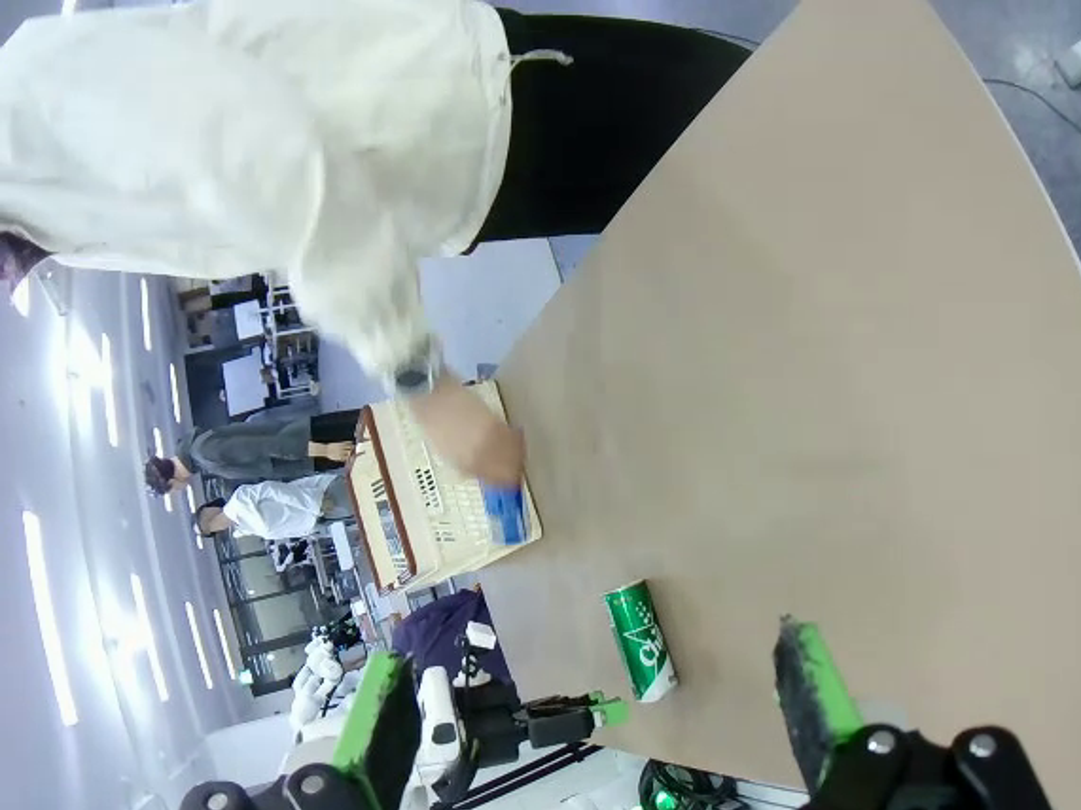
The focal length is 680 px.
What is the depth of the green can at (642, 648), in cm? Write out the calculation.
True span ~ 13.6 cm
Endpoints: (623, 587), (659, 699)
Span in the image = sqrt((659 - 623)**2 + (699 - 587)**2) = 118 px
Depth = focal length * true span / span in the image = 680 * 13.6 / 118 = 78.4 cm
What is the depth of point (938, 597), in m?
0.434
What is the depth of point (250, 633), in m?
6.167
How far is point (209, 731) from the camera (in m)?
5.451
